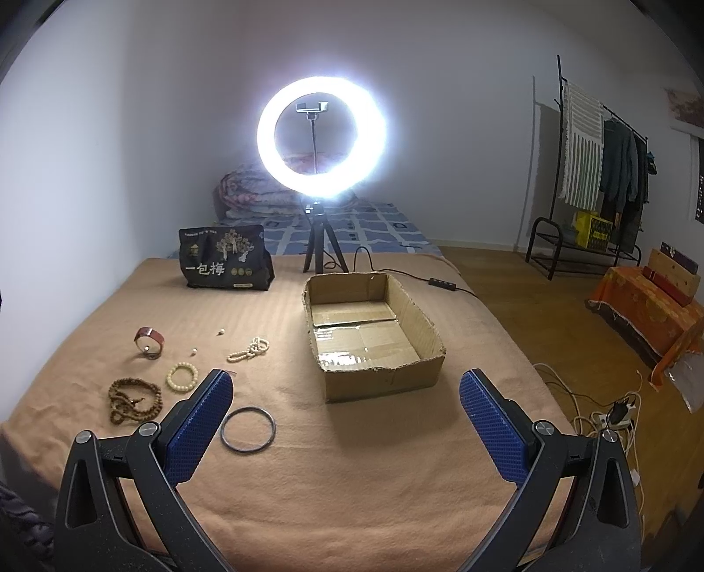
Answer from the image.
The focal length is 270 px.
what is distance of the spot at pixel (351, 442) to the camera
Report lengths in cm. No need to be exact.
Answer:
Approx. 28 centimetres
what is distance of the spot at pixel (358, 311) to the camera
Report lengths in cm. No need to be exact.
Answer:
Approx. 52 centimetres
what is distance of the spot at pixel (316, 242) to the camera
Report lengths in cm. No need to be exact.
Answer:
Approx. 59 centimetres
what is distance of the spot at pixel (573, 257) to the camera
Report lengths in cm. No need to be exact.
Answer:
Approx. 182 centimetres
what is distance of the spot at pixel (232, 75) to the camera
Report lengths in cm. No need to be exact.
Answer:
Approx. 111 centimetres
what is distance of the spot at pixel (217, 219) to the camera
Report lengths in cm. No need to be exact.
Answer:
Approx. 130 centimetres
